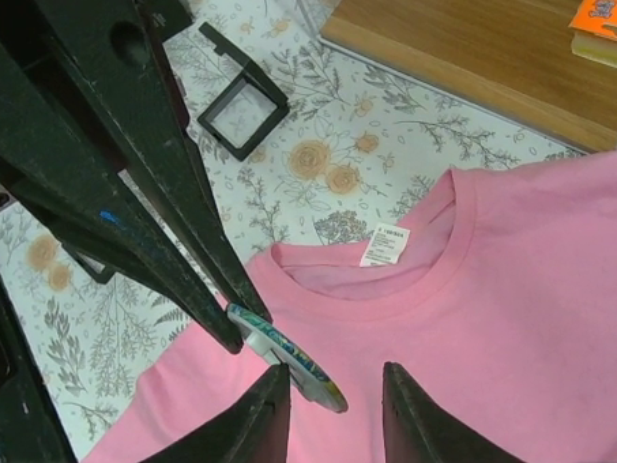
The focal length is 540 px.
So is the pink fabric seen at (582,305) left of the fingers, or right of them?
right
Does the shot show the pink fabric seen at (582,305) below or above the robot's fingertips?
above
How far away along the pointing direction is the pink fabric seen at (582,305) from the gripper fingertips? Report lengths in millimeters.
169 mm
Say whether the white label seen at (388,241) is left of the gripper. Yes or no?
no
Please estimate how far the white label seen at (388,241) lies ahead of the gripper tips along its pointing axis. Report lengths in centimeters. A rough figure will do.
24 cm
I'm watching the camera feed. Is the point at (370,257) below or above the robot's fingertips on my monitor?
above
